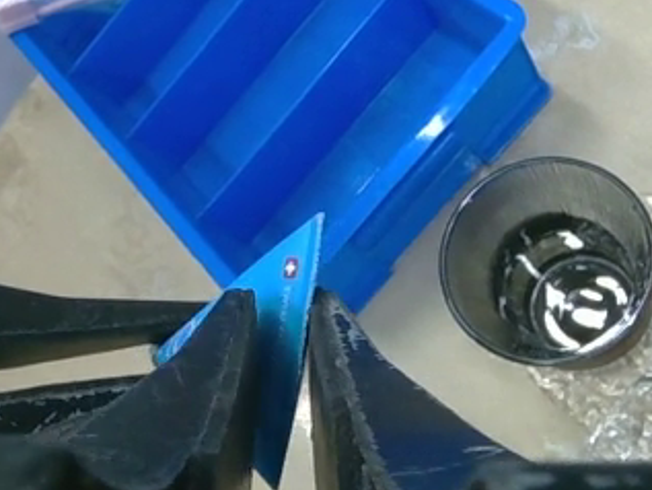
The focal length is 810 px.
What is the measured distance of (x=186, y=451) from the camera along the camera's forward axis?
0.252ft

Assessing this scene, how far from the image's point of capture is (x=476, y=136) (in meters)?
0.424

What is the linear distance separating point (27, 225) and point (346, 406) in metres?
0.566

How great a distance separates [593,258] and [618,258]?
18 millimetres

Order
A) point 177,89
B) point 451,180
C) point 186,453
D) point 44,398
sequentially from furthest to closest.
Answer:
point 177,89, point 451,180, point 44,398, point 186,453

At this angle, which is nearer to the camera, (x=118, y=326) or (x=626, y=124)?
(x=118, y=326)

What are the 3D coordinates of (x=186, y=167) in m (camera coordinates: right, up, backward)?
(-0.095, 0.052, -0.543)

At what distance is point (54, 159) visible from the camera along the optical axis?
2.011 ft

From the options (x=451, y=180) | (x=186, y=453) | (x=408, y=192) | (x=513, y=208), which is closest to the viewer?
(x=186, y=453)

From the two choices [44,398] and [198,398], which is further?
[44,398]

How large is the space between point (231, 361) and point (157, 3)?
19.06 inches

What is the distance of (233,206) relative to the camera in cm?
46.8

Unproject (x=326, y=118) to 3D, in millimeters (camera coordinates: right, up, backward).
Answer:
(0, 74, -473)

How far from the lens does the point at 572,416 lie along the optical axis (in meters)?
0.403

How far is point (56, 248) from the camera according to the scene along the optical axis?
23.14 inches

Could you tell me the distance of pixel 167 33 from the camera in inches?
22.19

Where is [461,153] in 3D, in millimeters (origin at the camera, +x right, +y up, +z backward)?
(70, 48, -422)

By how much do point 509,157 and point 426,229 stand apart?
6.0 centimetres

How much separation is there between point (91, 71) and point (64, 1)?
0.053 metres

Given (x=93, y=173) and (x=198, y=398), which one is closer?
(x=198, y=398)

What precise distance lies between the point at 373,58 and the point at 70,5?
22.6 cm

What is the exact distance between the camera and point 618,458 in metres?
0.035

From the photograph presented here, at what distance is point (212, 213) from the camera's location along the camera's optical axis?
460 millimetres
